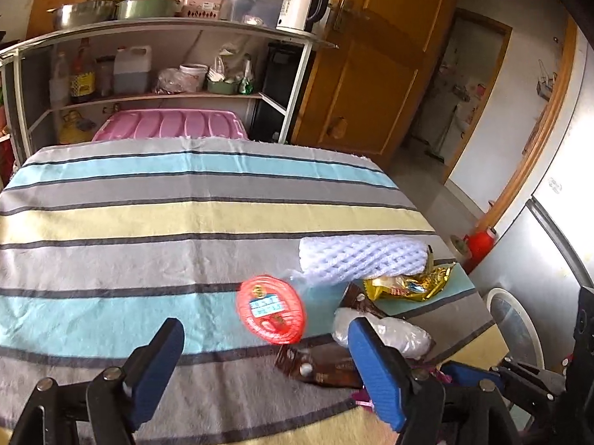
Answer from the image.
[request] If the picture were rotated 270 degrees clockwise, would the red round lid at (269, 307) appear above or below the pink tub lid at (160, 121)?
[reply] above
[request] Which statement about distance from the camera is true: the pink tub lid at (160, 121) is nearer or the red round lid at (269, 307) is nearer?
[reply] the red round lid is nearer
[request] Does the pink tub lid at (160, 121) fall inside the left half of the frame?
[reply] yes
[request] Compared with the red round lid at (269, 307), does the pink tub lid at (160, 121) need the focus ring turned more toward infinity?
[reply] yes
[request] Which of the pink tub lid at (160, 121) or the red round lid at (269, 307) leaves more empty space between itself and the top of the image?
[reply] the red round lid
